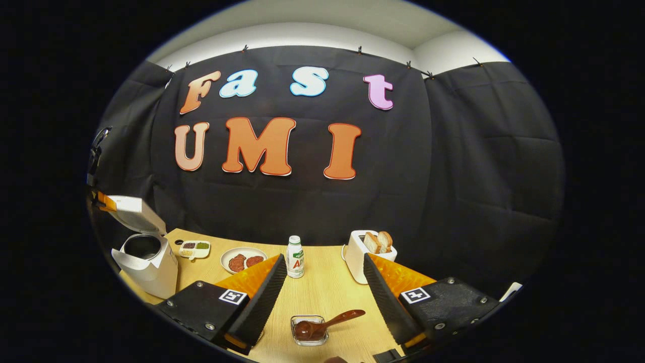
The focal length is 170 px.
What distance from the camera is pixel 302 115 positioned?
70.5 centimetres

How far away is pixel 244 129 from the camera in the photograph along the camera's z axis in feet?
2.20

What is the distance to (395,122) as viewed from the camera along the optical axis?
2.517ft

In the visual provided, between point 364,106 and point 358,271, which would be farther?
point 364,106

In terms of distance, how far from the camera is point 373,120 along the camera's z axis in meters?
0.75

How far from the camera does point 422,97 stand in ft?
2.51

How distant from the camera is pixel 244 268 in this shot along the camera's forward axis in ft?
1.62

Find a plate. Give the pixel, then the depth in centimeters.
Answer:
(244,259), 54.9 centimeters

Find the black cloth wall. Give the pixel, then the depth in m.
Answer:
(453, 166), 0.653 m

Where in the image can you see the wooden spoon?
(329, 322)

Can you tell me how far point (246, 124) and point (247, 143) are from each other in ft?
0.36

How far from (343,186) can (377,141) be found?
12.45 inches

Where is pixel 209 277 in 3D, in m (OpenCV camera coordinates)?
(-0.430, 0.394, 0.394)

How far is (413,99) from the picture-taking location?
76.2 centimetres

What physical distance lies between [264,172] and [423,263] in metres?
1.06

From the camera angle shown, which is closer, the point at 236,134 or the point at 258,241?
the point at 236,134

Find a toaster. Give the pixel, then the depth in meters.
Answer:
(356, 254), 0.507 meters

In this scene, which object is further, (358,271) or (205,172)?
(205,172)

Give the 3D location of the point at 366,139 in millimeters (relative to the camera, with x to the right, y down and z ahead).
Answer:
(215, -257, 760)

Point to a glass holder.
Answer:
(310, 343)

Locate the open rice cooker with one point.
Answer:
(146, 264)

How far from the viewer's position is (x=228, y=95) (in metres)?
0.62

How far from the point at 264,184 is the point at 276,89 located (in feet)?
1.83
